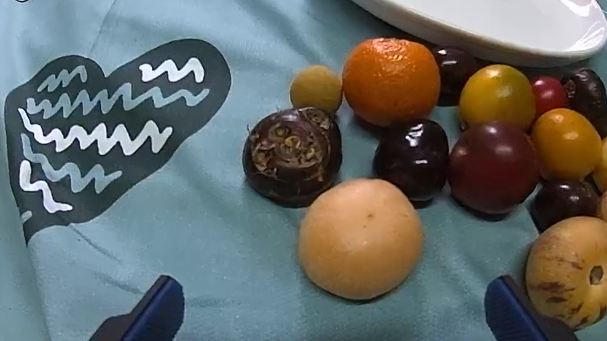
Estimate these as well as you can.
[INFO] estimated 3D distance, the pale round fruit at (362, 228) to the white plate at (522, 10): 0.261 m
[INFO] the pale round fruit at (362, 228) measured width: 0.044 m
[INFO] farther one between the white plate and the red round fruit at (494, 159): the white plate
